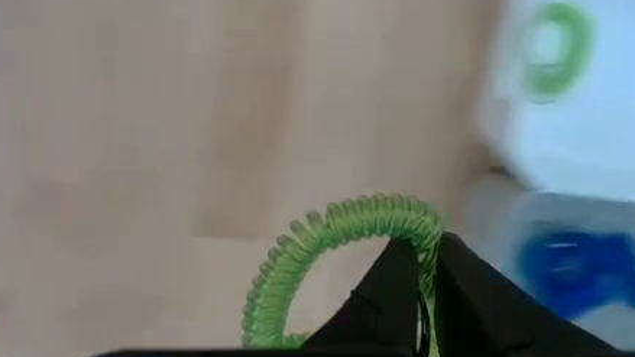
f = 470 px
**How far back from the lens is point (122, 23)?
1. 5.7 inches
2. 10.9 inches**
2

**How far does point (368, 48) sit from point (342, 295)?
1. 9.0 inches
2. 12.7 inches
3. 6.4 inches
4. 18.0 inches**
3

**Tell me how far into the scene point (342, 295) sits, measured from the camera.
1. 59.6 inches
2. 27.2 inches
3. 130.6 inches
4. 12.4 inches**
4

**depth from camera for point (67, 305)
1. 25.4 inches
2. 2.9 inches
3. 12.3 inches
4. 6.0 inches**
3

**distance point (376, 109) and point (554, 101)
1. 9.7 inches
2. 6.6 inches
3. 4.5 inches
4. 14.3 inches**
3

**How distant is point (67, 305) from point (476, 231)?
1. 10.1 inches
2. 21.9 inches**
1

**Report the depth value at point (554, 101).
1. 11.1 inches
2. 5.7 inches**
1

